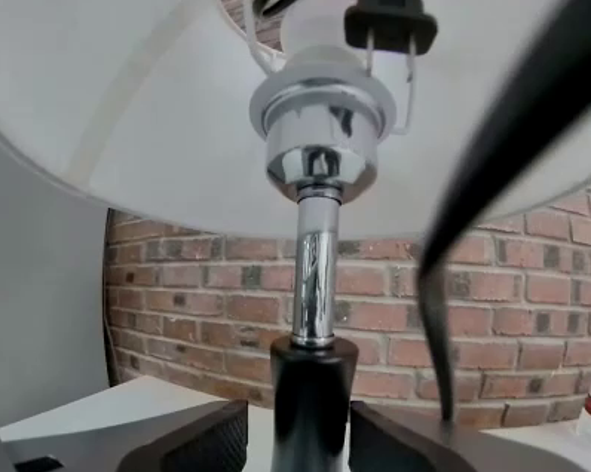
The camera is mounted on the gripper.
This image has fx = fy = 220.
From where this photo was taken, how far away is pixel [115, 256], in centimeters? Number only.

53.4

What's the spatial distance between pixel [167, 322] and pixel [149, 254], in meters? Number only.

0.172

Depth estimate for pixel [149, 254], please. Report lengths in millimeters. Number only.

491

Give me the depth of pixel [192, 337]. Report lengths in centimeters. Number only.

41.4

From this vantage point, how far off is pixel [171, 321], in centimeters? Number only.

43.7

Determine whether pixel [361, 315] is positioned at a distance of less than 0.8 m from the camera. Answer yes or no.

yes

